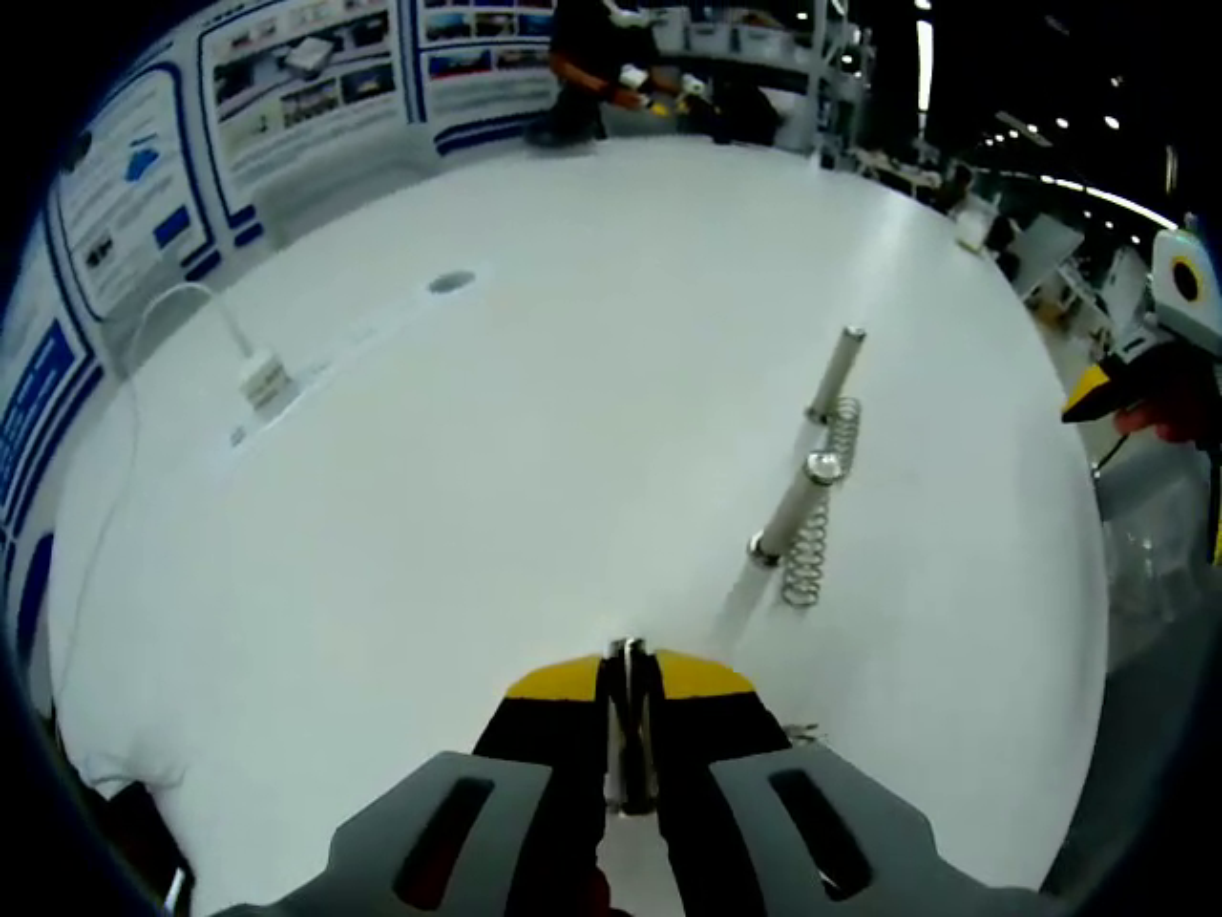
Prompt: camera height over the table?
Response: ~14.3 centimeters

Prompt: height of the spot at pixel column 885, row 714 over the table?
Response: ~0.0 centimeters

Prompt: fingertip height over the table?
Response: ~1.6 centimeters

